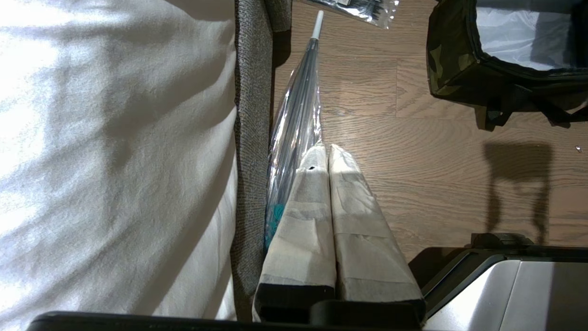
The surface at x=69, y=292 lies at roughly 0.126 metres from the camera.
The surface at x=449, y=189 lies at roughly 0.631 metres from the camera.
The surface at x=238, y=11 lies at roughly 0.342 metres from the camera.
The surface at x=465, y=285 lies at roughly 0.393 metres from the camera.
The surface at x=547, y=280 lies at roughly 0.380 metres from the camera.
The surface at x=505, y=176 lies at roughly 0.626 metres from the camera.
